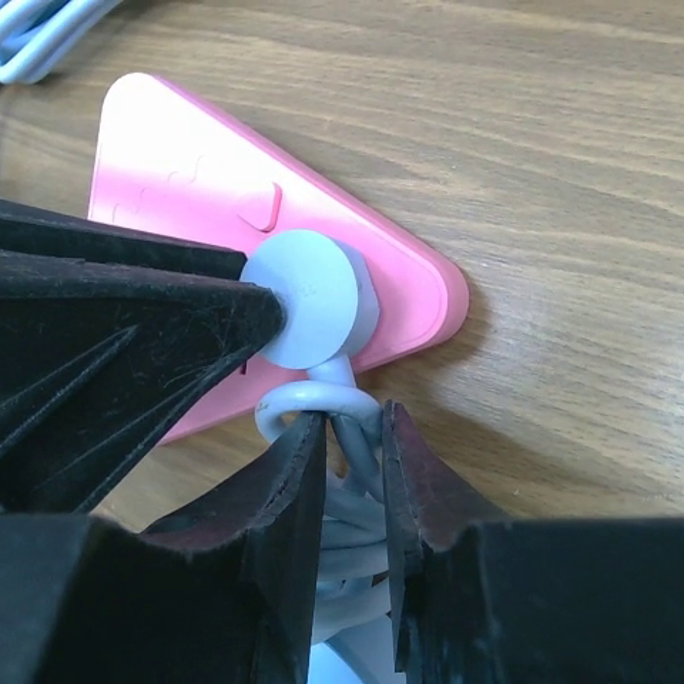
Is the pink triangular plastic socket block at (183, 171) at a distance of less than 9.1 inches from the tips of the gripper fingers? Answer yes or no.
yes
